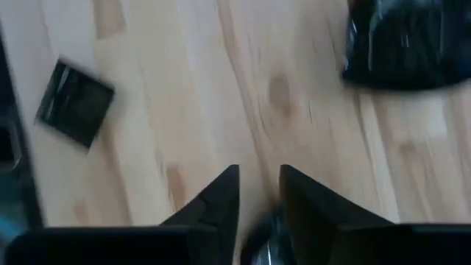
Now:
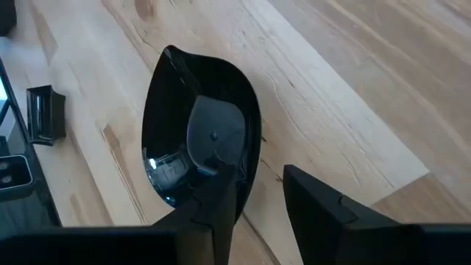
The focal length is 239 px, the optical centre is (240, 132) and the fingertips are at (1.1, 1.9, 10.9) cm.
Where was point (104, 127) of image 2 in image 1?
[169, 165]
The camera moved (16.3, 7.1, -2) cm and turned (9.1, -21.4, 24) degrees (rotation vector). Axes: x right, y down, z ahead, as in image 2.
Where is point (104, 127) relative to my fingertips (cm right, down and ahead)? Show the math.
In image 1: (169, 165)
Lens distortion: small
With the camera's turn undone = (169, 165) rotated by (-9.1, 21.4, -24) degrees = (285, 211)
Parallax in x = 285 − 104 = 181 px
Pixels from centre = 285 − 240 = 45 px
Depth = (focal length × move right − pixels from centre × move ahead) / parallax = (239 × 16.3 − 45 × (-2)) / 181 = (3895.7 − (-90)) / 181 = 3985.7 / 181 = 22.0 cm
Right of the camera = (x − centre x) × depth / focal length = (104 − 240) × 22.0 / 239 = -12.5 cm
Down from the camera = (y − centre y) × depth / focal length = (127 − 132) × 22.0 / 239 = -0.5 cm
Offset = (right, down, depth) − fingertips = (-12.5, -0.5, 22.0) − (1.1, 1.9, 10.9) = (-13.6, -2.4, 11.1) cm
Between the fingers? no
